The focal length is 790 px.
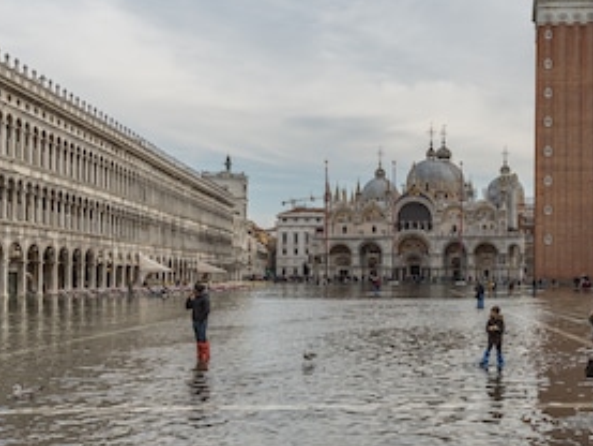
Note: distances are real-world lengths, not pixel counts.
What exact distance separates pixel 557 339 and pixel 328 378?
881 cm

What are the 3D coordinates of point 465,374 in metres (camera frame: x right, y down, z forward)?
(2.94, 2.62, 13.31)

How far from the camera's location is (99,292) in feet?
219

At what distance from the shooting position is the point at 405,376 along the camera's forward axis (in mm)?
13299

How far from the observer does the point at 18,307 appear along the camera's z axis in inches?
1632

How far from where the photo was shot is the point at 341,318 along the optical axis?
101ft

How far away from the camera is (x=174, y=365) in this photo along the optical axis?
1563 centimetres

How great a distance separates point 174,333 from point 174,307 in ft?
65.0

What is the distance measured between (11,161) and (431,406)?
50.4m

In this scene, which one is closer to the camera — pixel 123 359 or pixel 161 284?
pixel 123 359

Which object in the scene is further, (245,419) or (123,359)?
(123,359)

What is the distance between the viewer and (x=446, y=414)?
9.60 meters

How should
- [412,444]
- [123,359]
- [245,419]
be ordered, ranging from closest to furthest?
[412,444], [245,419], [123,359]

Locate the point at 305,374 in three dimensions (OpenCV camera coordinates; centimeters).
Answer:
(22, 265, 1397)

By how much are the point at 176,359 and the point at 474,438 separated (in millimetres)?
9588

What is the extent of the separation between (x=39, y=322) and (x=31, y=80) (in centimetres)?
3501

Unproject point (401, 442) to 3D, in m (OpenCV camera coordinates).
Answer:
(1.11, 2.31, 8.15)

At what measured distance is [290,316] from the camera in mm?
32950

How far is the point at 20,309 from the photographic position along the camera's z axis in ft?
129

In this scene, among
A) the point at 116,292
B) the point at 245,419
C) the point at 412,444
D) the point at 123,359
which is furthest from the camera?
the point at 116,292

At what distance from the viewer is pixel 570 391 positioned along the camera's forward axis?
11.1 m

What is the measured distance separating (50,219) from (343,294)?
22.4 meters
